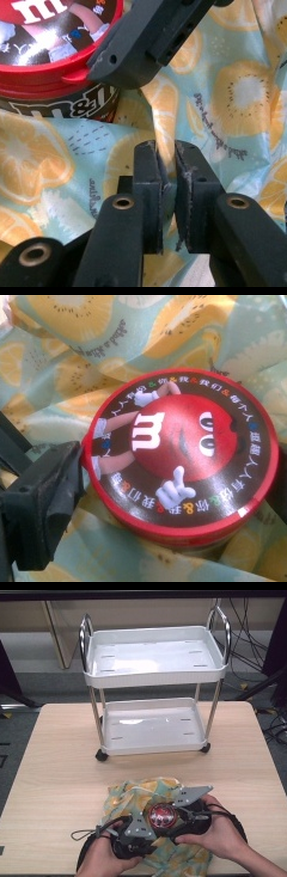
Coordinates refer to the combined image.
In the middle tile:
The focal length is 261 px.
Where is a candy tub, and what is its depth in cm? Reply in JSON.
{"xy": [181, 453], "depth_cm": 7.4}
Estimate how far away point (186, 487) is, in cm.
6.9
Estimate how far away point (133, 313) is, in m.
0.13
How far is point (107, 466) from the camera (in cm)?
7.5
